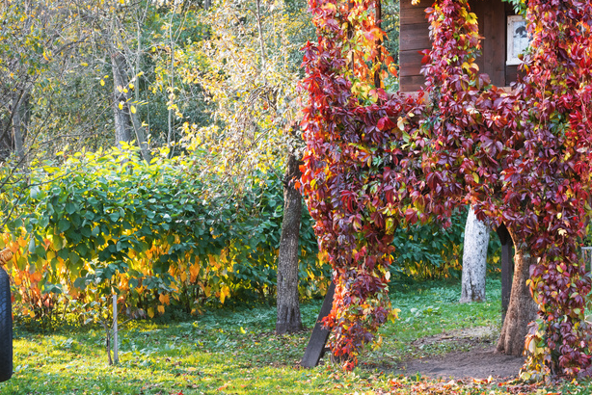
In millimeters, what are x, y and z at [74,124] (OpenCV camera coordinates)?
(-6751, -2238, 23449)

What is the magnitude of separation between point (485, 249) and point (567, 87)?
6.42m

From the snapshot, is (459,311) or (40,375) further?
(459,311)

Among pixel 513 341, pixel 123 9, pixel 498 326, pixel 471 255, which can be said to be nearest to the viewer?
pixel 513 341

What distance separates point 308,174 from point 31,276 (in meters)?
4.94

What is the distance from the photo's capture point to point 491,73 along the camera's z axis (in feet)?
26.1

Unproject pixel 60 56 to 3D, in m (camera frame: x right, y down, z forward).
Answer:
(-5.15, -3.10, 16.74)

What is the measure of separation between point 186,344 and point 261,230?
259cm

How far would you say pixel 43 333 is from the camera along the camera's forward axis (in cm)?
1058

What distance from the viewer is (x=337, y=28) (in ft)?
25.3

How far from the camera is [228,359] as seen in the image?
880 cm

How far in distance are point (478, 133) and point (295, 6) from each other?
485 inches

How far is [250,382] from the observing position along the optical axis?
751cm

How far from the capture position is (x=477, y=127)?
7.12 m

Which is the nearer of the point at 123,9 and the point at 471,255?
the point at 471,255

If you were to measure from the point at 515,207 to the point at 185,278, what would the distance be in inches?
242

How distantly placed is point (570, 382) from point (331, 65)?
3.81 meters

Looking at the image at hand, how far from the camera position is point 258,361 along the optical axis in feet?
28.4

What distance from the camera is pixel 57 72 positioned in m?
18.8

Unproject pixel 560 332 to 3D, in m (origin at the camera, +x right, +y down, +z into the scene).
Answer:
(2.46, 1.26, 6.99)

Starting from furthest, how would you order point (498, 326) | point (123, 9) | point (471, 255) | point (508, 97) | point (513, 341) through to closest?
1. point (123, 9)
2. point (471, 255)
3. point (498, 326)
4. point (513, 341)
5. point (508, 97)

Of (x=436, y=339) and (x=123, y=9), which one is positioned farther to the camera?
(x=123, y=9)

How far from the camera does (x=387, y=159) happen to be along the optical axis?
7.59m
